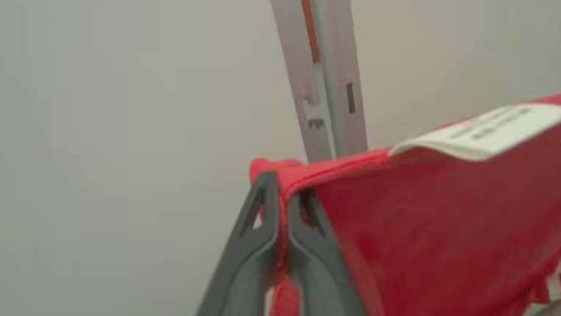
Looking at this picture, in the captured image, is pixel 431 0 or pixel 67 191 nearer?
pixel 67 191

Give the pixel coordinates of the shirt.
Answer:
[463, 220]

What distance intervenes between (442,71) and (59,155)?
0.398 metres

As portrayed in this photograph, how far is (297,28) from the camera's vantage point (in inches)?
13.43

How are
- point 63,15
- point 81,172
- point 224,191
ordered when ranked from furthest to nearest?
point 224,191 → point 81,172 → point 63,15

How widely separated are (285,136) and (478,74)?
24.0cm

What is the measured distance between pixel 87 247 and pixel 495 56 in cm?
48.9

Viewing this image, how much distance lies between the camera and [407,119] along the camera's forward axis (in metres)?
0.412

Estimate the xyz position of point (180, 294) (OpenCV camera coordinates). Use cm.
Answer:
(-11.1, 15.1, 39.4)

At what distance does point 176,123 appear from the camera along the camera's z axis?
0.333 metres

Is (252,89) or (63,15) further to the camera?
(252,89)

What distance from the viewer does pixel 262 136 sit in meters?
0.365

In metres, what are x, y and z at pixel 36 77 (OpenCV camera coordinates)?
(-0.199, -0.066, 0.286)

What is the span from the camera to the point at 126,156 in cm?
32.9

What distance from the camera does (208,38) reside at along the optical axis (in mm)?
318

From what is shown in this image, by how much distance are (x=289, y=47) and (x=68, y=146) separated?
8.66 inches

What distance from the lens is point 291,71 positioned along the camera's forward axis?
352 millimetres

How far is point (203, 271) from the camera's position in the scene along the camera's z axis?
39.4 centimetres
